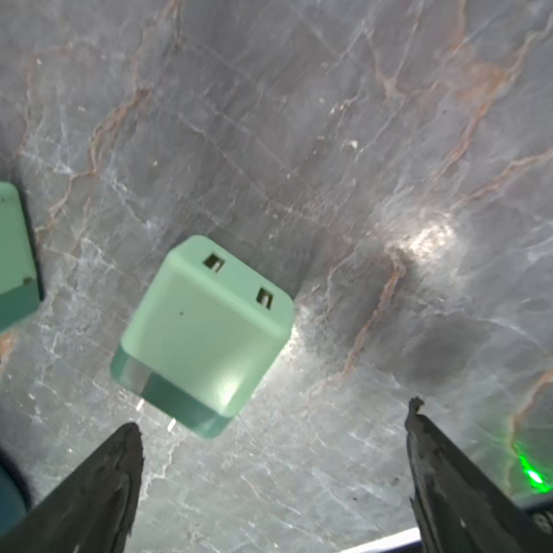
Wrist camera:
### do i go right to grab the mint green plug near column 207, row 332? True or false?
false

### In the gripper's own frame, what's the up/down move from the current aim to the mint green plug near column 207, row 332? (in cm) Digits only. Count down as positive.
-3.5

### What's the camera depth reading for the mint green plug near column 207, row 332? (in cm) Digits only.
8.6

